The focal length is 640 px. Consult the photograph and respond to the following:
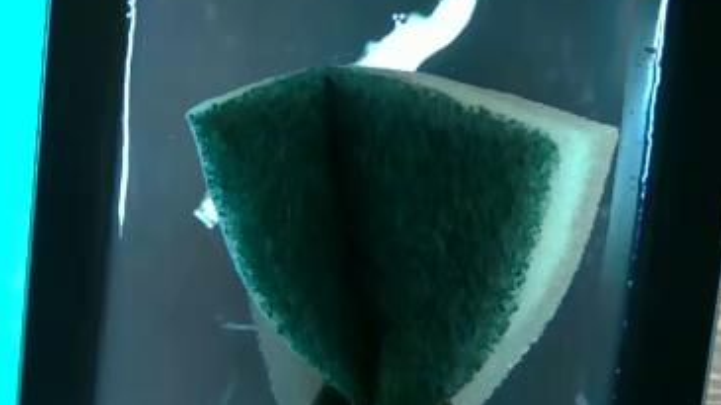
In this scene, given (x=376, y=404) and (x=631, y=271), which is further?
(x=631, y=271)

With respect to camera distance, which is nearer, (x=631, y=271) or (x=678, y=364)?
(x=678, y=364)

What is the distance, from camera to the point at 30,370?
177 millimetres

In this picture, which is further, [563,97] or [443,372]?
[563,97]

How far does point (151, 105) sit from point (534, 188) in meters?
0.157

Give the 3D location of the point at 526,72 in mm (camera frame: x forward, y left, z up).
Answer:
(206, -54, 43)

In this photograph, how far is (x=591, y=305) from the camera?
0.217m

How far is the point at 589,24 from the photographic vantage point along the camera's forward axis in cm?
20.5

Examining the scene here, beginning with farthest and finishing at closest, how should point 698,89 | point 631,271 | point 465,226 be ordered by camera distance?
point 631,271, point 698,89, point 465,226

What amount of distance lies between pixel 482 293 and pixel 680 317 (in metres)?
0.143

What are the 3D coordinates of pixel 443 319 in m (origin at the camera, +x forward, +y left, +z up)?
(0.081, -0.011, -0.015)

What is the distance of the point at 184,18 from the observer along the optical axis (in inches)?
7.91

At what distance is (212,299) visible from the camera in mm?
213

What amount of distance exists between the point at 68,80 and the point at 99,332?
8.4 cm

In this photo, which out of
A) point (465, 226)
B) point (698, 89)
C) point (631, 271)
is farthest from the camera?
point (631, 271)

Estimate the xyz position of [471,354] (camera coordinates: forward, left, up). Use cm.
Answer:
(8.1, -1.4, -1.9)

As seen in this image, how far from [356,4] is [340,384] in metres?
0.148

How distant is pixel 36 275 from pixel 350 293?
12.2 cm

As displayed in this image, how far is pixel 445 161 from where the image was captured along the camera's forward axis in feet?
0.265

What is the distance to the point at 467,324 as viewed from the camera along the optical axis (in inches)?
3.18

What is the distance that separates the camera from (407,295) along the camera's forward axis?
82mm

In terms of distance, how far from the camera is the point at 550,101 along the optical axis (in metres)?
0.208
